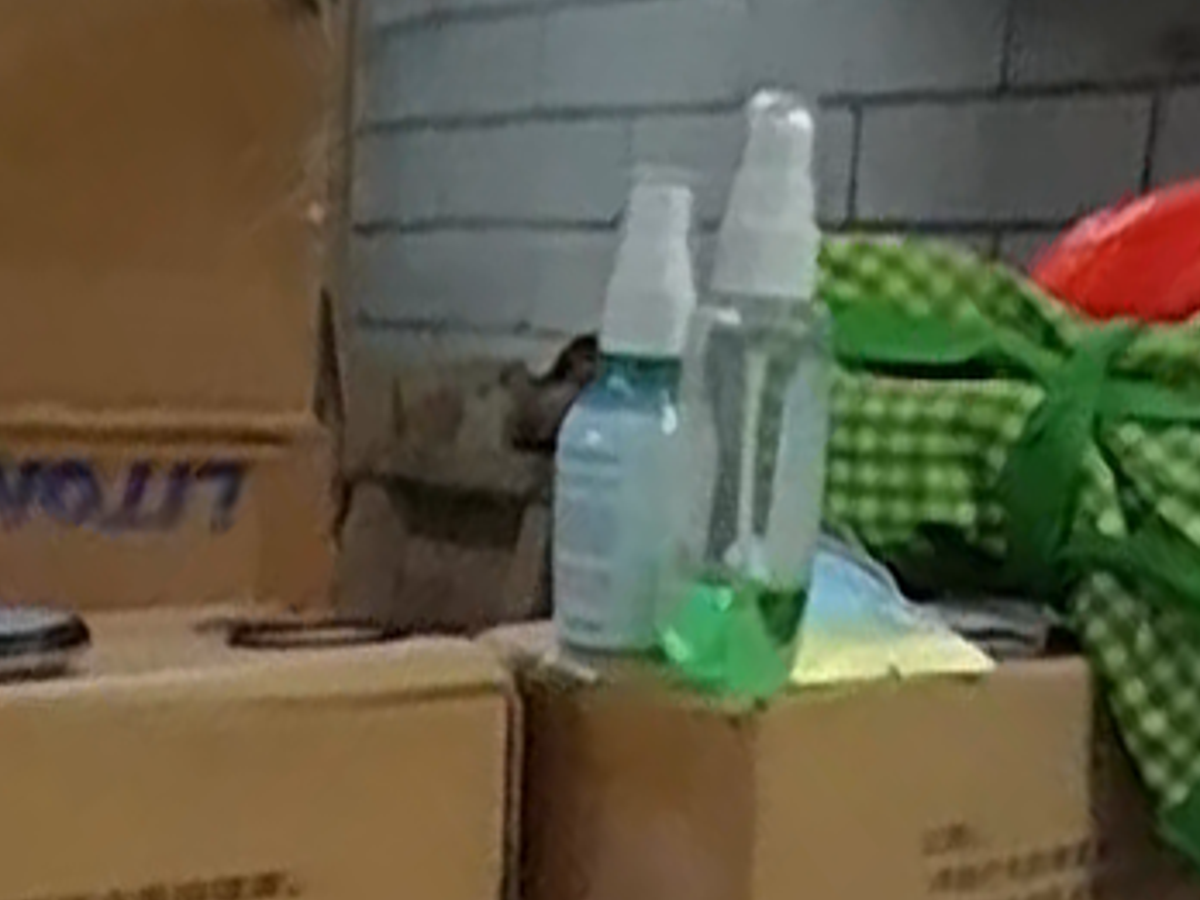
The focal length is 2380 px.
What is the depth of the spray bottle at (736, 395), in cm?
57.2
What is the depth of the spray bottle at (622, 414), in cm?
60.7
